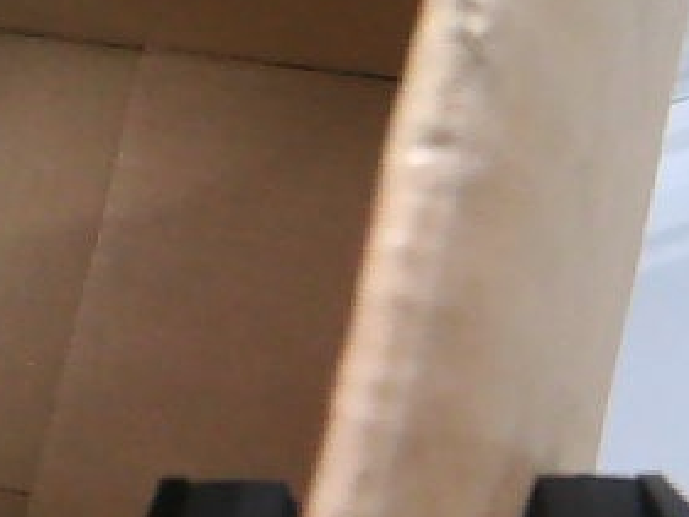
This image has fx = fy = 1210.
How far are pixel (87, 381) and pixel (609, 133) from each other? Use centimeters. Answer: 24.4
How much farther into the scene does pixel (74, 300) lie than pixel (535, 432)? Use centimeters. Answer: 24.7
Does the camera see pixel (145, 3) from a shorter distance than pixel (609, 133)? Answer: no
depth from camera for pixel (87, 381)
Use centimeters. Answer: 35.1
closest to cam between pixel (45, 121) and pixel (560, 371)? Answer: pixel (560, 371)
Kindly provide the distance between pixel (560, 371) and pixel (45, 121). Use centimeters. Answer: 27.3
What's the 3D distance pixel (535, 432) to pixel (74, 300)? Use centimeters. Answer: 26.5
